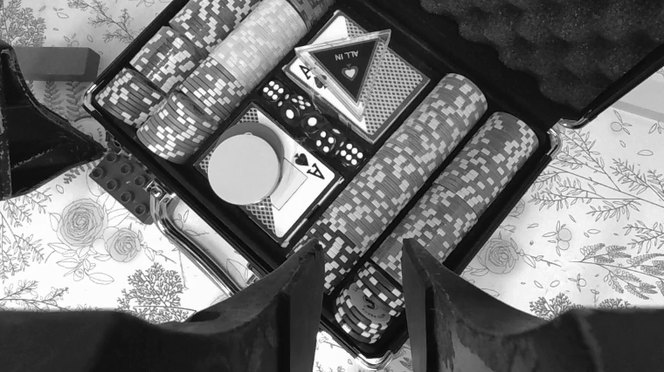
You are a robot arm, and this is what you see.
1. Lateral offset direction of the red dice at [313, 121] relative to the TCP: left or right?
left
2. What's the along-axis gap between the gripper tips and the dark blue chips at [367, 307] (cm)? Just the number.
2.1
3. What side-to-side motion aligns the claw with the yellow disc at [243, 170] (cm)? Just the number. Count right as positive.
-8.3
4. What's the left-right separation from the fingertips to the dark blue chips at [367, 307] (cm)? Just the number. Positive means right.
+0.3
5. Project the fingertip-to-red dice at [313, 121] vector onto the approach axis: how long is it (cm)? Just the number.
14.0
